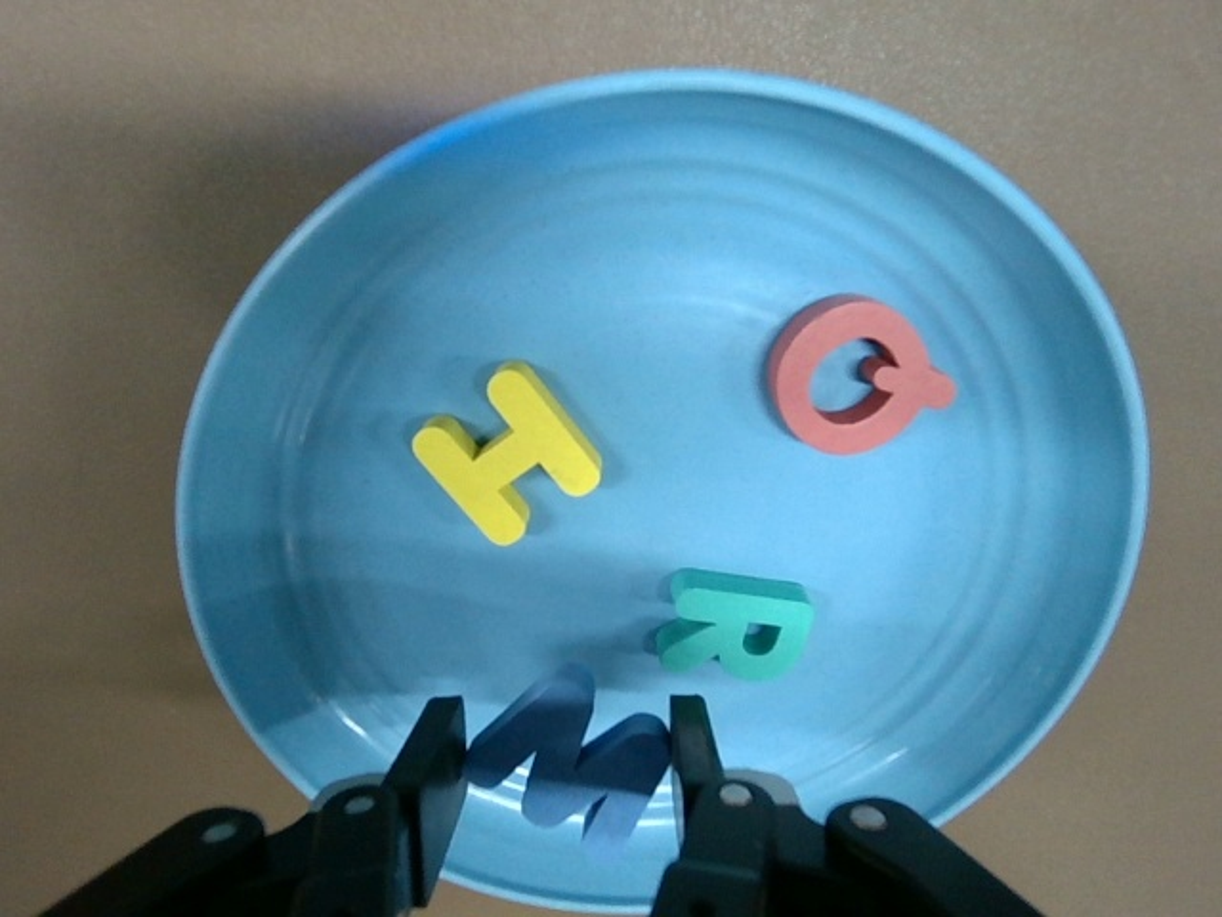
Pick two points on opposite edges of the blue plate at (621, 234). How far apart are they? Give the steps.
Real size ~ 18.1 cm
Edges: (189, 418), (1146, 459)
Size in pixels = sqrt((1146 - 189)**2 + (459 - 418)**2) = 958 px
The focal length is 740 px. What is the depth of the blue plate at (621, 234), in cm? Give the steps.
Distance = focal length * real size / size in pixels = 740 * 18.1 / 958 = 14.0 cm
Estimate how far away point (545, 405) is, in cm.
15.0
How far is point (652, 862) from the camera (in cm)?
19.8
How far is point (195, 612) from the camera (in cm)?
14.9
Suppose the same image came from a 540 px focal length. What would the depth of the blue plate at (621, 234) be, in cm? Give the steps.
Distance = focal length * real size / size in pixels = 540 * 18.1 / 958 = 10.2 cm
